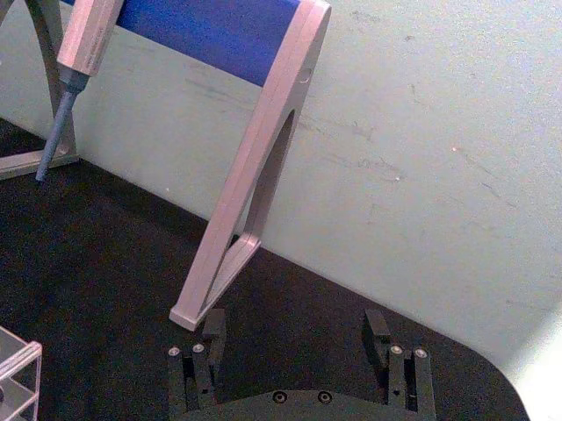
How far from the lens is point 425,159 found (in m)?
0.367

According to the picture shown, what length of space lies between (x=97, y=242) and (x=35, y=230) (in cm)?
5.7

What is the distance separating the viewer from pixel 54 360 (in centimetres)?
23.6

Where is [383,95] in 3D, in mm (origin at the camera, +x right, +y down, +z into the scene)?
(108, -120, 357)

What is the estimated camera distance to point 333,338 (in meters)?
0.345

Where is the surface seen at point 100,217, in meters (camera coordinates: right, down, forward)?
(-0.200, 0.007, 0.385)

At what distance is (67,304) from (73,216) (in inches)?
5.08

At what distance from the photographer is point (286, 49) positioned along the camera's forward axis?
247 millimetres

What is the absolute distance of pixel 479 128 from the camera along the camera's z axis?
1.130 ft

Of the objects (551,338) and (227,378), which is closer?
(227,378)

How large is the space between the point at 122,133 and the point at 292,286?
0.301m

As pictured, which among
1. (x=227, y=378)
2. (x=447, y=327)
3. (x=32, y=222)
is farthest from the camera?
(x=447, y=327)

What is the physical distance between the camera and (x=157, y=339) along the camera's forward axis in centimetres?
27.7

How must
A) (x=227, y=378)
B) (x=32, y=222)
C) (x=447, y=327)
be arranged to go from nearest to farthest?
(x=227, y=378) → (x=32, y=222) → (x=447, y=327)

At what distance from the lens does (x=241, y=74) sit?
26.3 cm

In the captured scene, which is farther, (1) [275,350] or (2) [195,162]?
(2) [195,162]

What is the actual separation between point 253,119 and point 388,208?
0.685ft

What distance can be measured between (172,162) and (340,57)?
24.5 cm

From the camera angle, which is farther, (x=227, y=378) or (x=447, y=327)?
(x=447, y=327)

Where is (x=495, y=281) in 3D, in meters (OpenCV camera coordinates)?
(0.246, 0.080, 0.389)

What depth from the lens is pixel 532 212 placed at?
0.357 metres

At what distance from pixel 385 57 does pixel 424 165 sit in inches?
4.67

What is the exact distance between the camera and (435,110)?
0.349 metres
